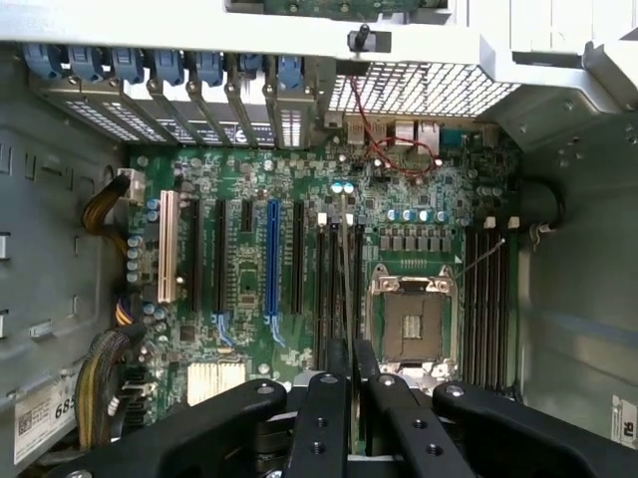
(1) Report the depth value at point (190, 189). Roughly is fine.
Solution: 32 cm
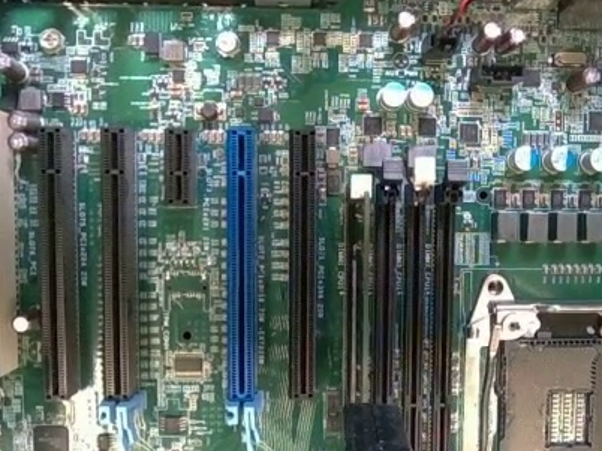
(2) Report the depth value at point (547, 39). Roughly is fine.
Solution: 21 cm
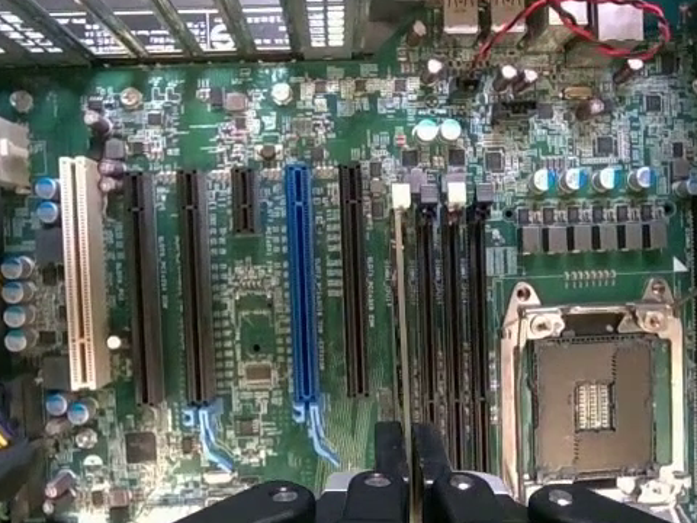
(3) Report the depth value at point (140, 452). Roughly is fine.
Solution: 23 cm
